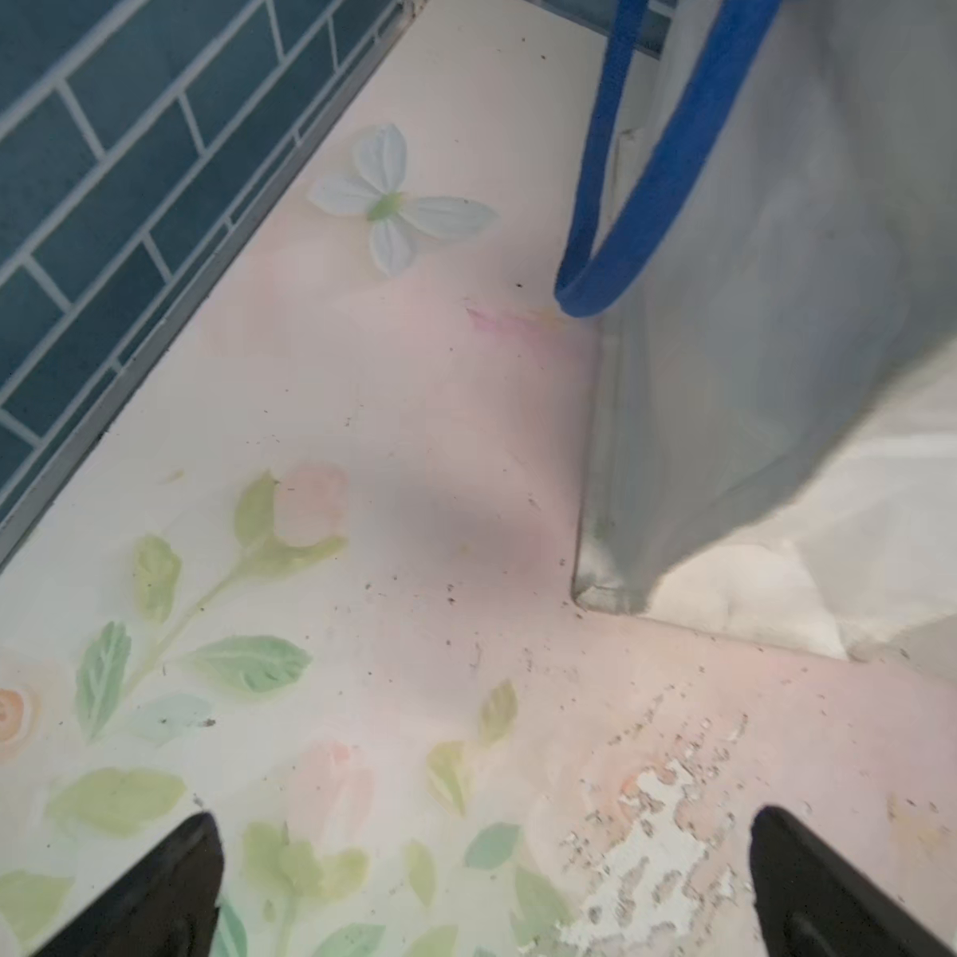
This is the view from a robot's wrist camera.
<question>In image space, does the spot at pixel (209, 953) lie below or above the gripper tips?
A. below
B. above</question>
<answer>A</answer>
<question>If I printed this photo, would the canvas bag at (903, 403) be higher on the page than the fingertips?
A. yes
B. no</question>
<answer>A</answer>
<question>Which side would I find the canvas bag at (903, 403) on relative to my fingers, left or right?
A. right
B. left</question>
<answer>A</answer>
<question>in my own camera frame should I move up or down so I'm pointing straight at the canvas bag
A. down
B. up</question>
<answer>B</answer>
